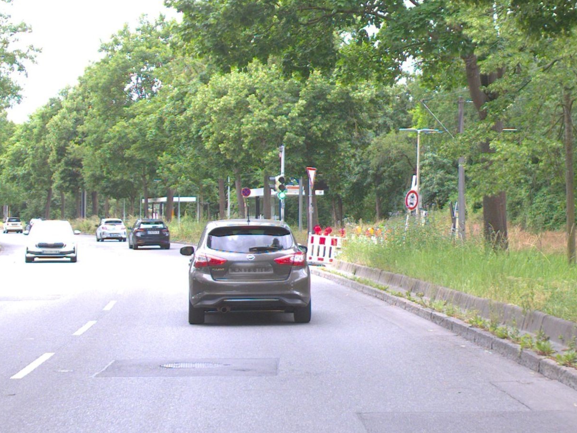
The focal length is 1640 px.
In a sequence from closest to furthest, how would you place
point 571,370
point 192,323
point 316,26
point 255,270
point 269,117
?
point 571,370 < point 255,270 < point 192,323 < point 316,26 < point 269,117

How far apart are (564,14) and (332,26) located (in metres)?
14.6

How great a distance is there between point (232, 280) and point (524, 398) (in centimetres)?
903

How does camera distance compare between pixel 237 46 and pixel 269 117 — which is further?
pixel 269 117

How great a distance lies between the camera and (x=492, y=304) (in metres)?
22.5

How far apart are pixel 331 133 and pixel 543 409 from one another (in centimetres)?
4916

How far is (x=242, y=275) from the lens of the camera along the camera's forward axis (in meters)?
22.4

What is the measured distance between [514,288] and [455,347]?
2478mm

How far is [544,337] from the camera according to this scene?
1810 cm

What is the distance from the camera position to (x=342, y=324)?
23.7m

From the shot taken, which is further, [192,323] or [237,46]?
[237,46]

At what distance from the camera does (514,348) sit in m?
18.0

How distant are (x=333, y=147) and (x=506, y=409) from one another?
49.6 m

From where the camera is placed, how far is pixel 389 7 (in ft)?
122

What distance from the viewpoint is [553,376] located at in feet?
52.0

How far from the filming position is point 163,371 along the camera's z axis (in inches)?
647

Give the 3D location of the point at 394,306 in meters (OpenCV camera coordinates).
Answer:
(1.83, 1.54, 28.17)

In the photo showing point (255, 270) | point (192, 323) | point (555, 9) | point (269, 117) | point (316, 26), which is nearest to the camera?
point (555, 9)

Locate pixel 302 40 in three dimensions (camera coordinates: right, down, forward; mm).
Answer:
(289, -3606, 33869)

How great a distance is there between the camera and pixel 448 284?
1035 inches

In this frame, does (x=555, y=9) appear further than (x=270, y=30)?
No

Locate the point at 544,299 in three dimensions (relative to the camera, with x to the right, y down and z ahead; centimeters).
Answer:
(319, 102, 2027)

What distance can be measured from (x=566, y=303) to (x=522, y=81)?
1090 cm
